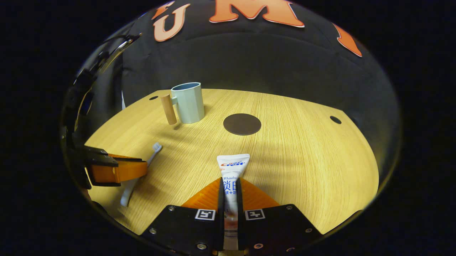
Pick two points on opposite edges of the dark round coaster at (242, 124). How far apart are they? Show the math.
Physical size ≈ 9.0 cm
Edges: (223, 124), (261, 124)
Size in pixels = 261 − 223 = 38 px
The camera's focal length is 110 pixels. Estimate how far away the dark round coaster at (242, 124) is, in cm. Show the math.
Distance = focal length × physical size ÷ size in pixels = 110 × 9.0 ÷ 38 = 26.1 cm
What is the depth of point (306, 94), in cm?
36.3
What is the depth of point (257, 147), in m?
0.206
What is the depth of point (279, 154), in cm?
18.9
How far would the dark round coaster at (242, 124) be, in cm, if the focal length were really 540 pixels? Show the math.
Distance = focal length × physical size ÷ size in pixels = 540 × 9.0 ÷ 38 = 127.9 cm
